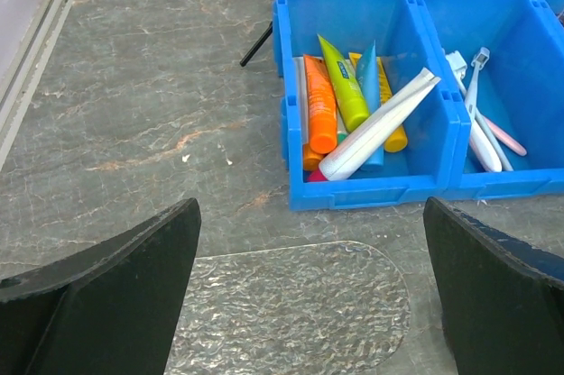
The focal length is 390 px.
the bright green toothpaste tube at x=343, y=86 depth estimate	42.2 cm
L/R offset to the bright green toothpaste tube at x=343, y=86	3.2 cm right
